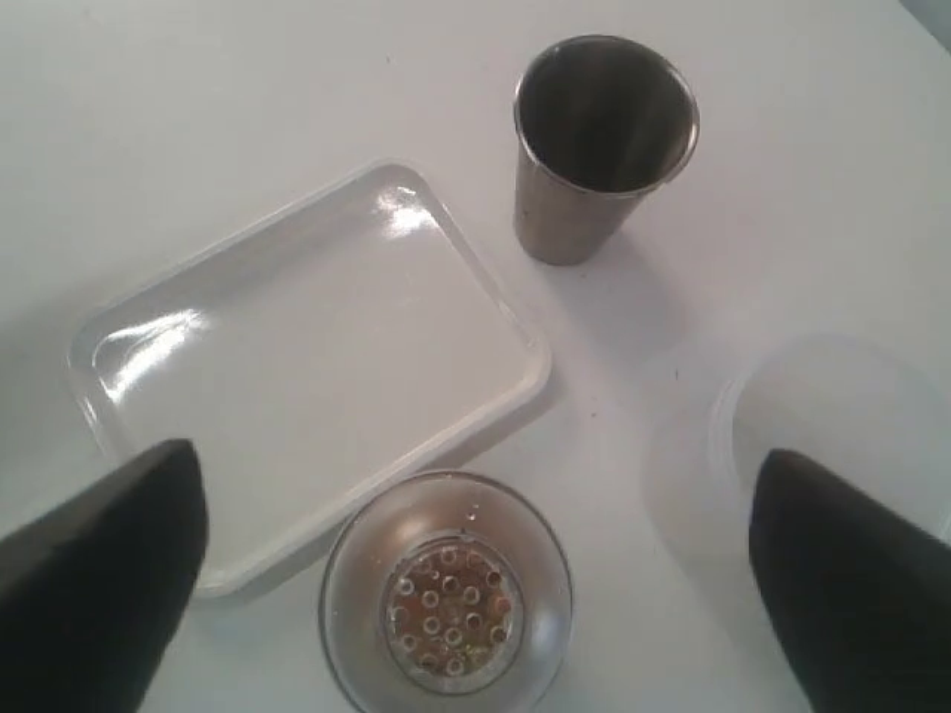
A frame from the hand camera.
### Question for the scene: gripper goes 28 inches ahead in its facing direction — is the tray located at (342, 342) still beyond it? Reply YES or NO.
NO

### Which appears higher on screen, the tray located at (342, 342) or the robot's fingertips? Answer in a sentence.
The tray located at (342, 342) is higher in the photo.

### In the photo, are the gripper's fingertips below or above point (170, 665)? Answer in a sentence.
In the photo, the gripper's fingertips are above point (170, 665).

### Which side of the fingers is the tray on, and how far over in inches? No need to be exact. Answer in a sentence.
The lateral move that lines the hand up with the tray is 3 inches to the left.

